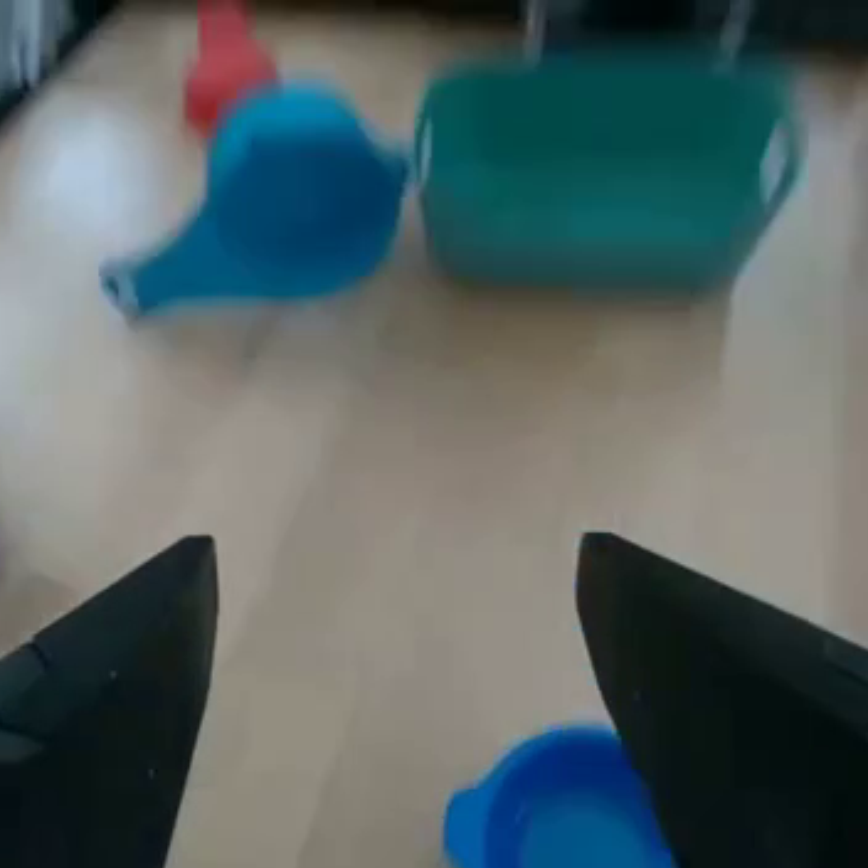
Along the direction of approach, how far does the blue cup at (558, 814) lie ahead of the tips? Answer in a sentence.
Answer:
Measured along the approach axis, the fingertips are short of the blue cup at (558, 814) by 8.3 centimeters.
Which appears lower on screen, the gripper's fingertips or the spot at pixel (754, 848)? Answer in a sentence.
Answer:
The spot at pixel (754, 848) is lower in the picture.
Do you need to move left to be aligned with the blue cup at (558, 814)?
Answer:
No
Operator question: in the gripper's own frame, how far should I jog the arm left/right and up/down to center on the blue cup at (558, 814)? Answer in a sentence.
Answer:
It's 5.6 centimeters to the right and 13.1 centimeters down in the gripper's frame.
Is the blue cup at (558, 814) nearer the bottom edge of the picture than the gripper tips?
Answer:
Yes.
